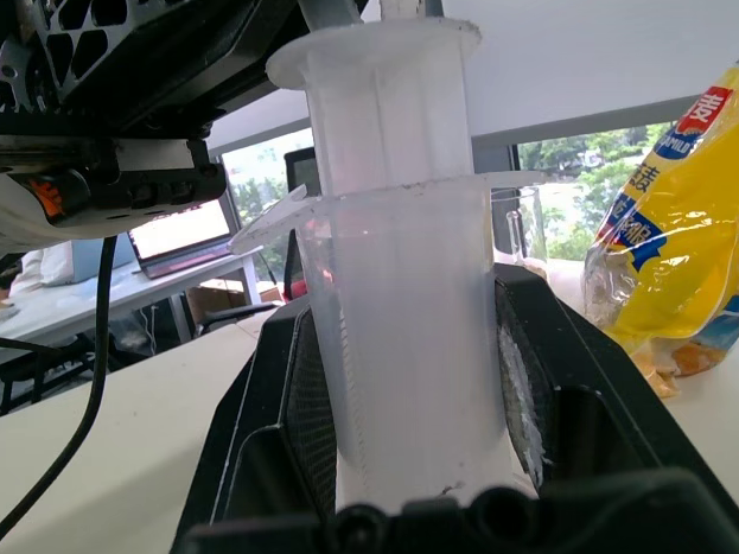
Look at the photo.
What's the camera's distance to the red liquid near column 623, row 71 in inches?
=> I can't spot any red liquid.
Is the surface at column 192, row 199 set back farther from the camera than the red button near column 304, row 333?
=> The camera can't see the red button from here.
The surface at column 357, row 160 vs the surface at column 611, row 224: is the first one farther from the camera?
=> no
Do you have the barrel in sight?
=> yes
